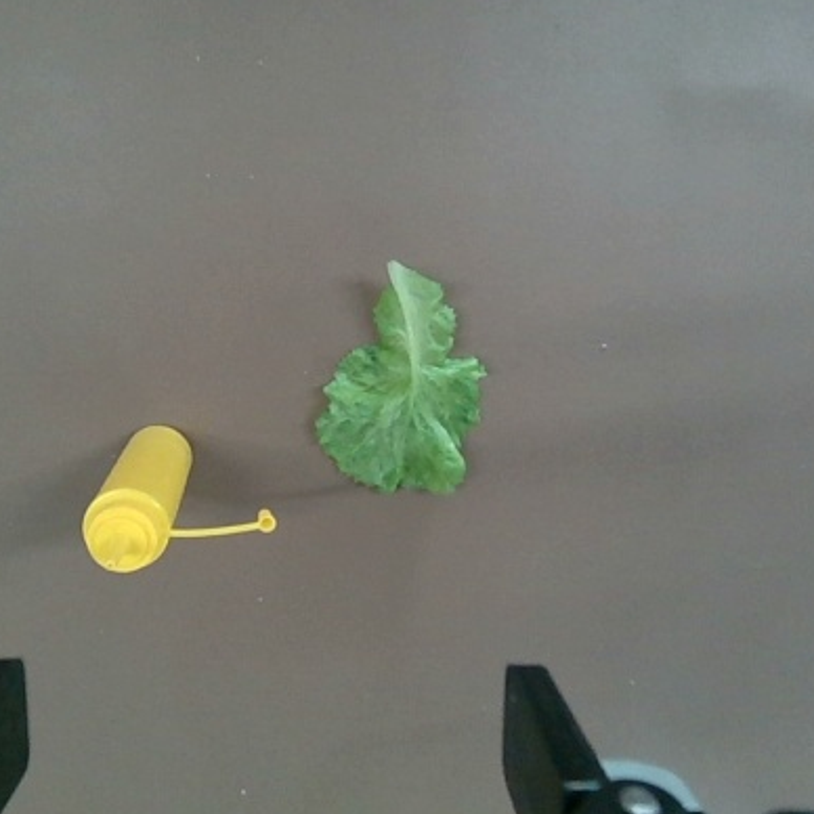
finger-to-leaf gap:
415 mm
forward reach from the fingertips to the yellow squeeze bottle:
255 mm
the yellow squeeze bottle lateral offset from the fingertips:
left: 87 mm
